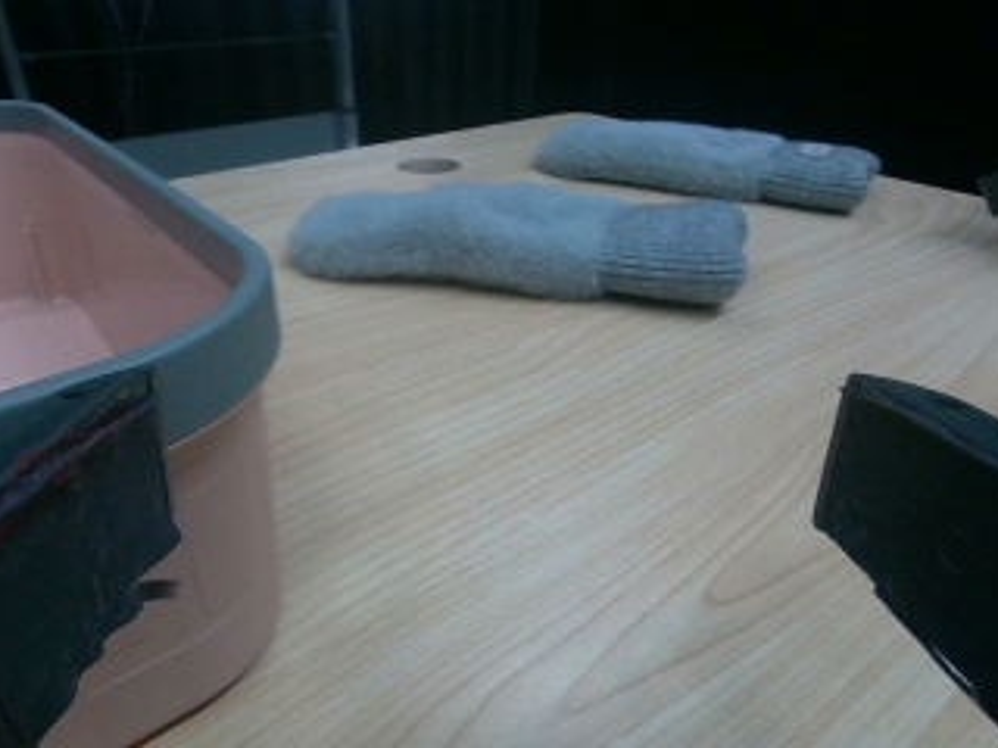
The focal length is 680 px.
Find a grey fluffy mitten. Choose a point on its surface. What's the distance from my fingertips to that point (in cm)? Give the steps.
Where the fingertips would meet: at (488, 419), depth ≈ 11.4 cm
Grey fluffy mitten: at (534, 241), depth ≈ 31.2 cm
Ahead = object depth - fingertip depth = 31.2 - 11.4 = 19.8 cm
Right of the fingertips ≈ 3.8 cm
Down from the fingertips ≈ -6.9 cm
Total distance = sqrt(ahead^2 + right^2 + down^2) = sqrt(19.8^2 + 3.8^2 + (-6.9)^2) = 21.3 cm
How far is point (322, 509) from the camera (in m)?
0.201
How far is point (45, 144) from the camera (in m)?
0.276
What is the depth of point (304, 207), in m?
0.448
